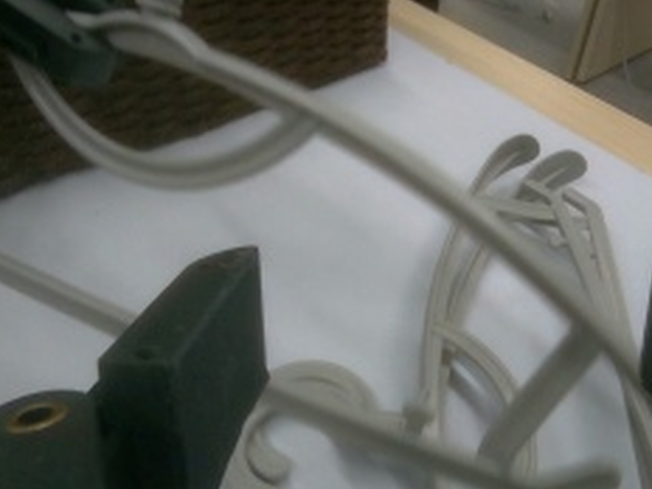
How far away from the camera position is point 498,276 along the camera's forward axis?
351 millimetres

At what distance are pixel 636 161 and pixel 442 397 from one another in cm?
29.5

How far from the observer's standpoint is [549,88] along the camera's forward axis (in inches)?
21.43

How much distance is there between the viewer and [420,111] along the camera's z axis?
1.577 feet

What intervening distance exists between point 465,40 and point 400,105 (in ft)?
0.59

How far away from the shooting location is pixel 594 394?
0.29m

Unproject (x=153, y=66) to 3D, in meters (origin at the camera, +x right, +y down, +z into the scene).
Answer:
(-0.110, -0.115, 0.408)

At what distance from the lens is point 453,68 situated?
20.89 inches

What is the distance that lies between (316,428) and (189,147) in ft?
0.78

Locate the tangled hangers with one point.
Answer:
[532, 195]

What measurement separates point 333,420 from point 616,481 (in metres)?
0.13

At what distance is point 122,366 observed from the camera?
0.07 meters

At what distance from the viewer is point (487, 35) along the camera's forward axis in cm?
201.1

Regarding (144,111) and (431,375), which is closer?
(431,375)

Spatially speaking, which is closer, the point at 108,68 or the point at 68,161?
the point at 108,68

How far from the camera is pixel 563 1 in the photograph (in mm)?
2216

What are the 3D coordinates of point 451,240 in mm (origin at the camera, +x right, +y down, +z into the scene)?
(75, -2, 360)

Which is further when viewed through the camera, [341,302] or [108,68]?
[341,302]
